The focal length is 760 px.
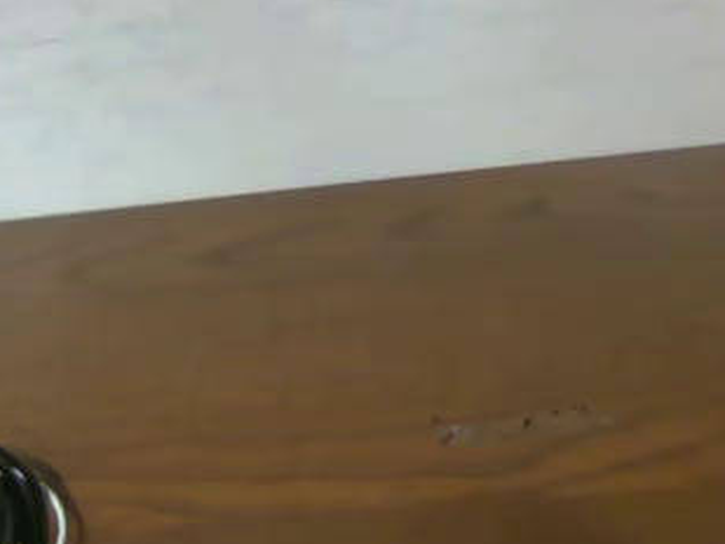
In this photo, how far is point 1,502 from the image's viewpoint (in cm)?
33.0

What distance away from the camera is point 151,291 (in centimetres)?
50.4

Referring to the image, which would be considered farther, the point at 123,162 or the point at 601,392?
the point at 123,162

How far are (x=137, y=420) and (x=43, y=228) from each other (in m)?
0.289

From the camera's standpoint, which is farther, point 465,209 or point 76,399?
point 465,209

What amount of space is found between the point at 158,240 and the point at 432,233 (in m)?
0.206

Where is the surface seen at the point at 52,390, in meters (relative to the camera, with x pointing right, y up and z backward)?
(-0.172, -0.066, -0.419)

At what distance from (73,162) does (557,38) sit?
0.388 m

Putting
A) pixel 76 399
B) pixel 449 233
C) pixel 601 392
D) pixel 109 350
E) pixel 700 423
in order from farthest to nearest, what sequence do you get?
pixel 449 233 → pixel 109 350 → pixel 76 399 → pixel 601 392 → pixel 700 423

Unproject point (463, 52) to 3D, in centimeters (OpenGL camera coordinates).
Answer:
(7.5, 16.3, -57.4)

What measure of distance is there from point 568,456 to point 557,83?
343 mm

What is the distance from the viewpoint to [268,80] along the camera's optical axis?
582 mm

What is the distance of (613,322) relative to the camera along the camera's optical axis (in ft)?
1.365

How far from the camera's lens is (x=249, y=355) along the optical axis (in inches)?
16.85

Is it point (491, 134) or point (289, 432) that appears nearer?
point (289, 432)

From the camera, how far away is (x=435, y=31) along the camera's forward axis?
56.7 cm

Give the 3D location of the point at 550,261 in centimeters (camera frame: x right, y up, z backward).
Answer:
(11.8, 0.6, -48.0)

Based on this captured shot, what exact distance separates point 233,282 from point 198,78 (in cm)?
17.8

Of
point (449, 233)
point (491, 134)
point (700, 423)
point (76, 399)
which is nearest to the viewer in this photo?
point (700, 423)

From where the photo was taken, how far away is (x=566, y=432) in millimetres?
344

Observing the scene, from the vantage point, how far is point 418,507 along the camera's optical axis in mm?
315

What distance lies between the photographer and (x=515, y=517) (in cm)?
30.5

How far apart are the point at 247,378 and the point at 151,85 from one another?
0.930ft
